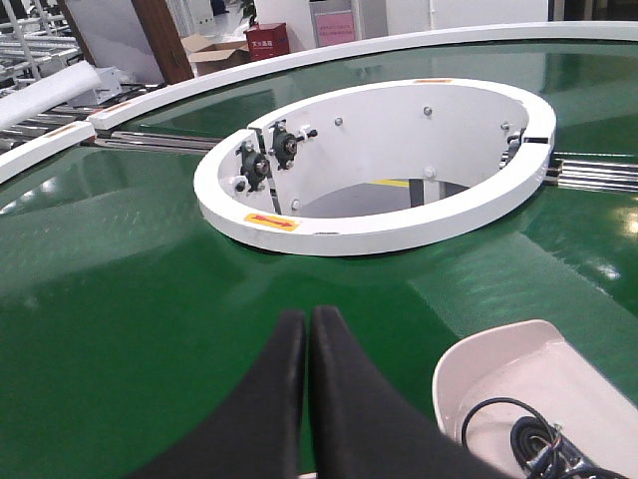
Depth-wise, of the spot at pixel 191,330 and the spot at pixel 353,449, the nearer is the spot at pixel 353,449.
The z-distance from the camera to the spot at pixel 508,395 is 15.6 inches.
Relative to the camera, the spot at pixel 119,174 sits at a depth of 39.4 inches.
The depth of the spot at pixel 94,19 is 74.7 inches.
The photo places the spot at pixel 263,72 at a depth of 60.4 inches.
Seen from the camera, the spot at pixel 610,95 lies at a depth of 36.2 inches.
